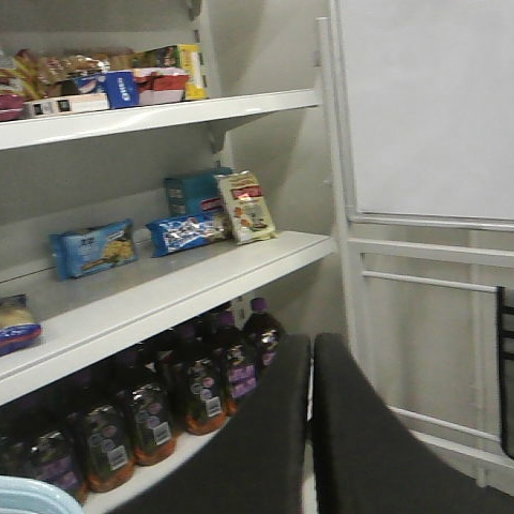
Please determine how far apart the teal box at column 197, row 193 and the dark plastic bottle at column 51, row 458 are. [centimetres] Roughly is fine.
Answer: 59
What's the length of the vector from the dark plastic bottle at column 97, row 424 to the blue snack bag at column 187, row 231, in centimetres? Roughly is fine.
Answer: 42
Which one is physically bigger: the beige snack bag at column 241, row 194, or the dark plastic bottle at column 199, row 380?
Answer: dark plastic bottle
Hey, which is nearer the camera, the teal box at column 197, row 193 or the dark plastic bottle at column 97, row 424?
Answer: dark plastic bottle
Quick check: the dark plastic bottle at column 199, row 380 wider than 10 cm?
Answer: no
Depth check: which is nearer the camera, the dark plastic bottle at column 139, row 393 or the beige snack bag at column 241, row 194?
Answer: dark plastic bottle
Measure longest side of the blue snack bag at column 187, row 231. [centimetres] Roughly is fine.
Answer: 16
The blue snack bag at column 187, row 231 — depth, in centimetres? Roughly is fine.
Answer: 112
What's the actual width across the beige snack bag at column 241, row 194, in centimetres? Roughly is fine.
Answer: 8
